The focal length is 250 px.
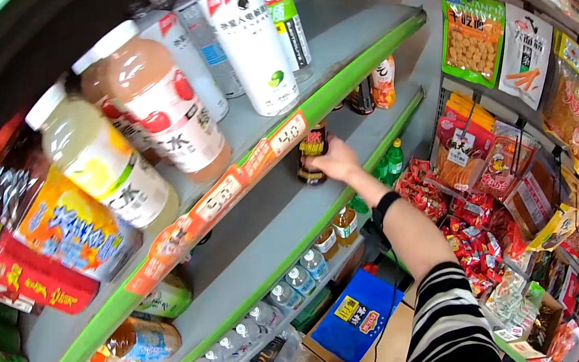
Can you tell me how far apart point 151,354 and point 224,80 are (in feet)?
1.76

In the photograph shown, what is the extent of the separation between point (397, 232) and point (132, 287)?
0.38m

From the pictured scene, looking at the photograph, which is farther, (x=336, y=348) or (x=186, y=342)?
(x=336, y=348)

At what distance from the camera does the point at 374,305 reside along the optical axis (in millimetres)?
677

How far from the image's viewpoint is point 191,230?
0.876ft

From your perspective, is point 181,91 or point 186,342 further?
point 186,342

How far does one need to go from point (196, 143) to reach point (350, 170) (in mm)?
292

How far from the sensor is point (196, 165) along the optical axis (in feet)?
0.83

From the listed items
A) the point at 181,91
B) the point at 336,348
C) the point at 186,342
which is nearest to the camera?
the point at 181,91

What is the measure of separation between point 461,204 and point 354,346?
0.61 metres

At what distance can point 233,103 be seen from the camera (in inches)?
15.05

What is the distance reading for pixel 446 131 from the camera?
0.57m

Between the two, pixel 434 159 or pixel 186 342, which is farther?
pixel 434 159

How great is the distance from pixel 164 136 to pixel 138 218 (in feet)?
0.29

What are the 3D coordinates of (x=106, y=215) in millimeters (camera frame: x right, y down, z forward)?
(-189, 33, 204)

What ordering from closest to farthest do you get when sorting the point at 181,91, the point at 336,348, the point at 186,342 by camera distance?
the point at 181,91
the point at 186,342
the point at 336,348

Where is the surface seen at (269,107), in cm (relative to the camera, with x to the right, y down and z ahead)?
(-2.4, -9.3, 30.5)

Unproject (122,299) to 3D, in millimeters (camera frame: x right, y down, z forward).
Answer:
(-203, 144, 228)

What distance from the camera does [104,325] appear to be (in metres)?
0.21

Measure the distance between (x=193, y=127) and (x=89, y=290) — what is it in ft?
0.79

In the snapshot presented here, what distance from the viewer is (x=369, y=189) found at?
0.42 m

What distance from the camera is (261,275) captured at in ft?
1.60

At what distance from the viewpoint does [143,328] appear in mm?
349
